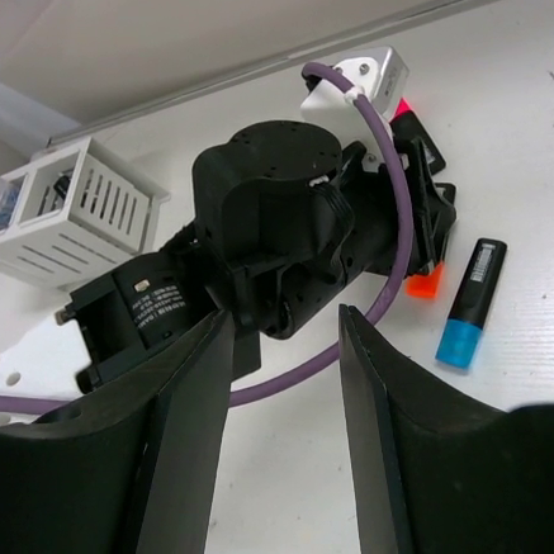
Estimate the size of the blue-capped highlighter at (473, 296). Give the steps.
Physical size ≈ 10.4 cm
Edge pixels: (451, 365), (492, 240)
Size in pixels = sqrt((492 - 451)^2 + (365 - 240)^2) = 132 px
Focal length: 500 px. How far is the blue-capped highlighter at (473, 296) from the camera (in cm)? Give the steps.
Distance from the camera = focal length * physical size / size in pixels = 500 * 10.4 / 132 = 39.4 cm
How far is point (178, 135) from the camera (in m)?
0.691
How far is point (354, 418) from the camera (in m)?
0.104
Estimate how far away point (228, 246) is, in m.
0.233
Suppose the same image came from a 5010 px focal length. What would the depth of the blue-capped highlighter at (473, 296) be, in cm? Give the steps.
Distance from the camera = focal length * physical size / size in pixels = 5010 * 10.4 / 132 = 394.7 cm
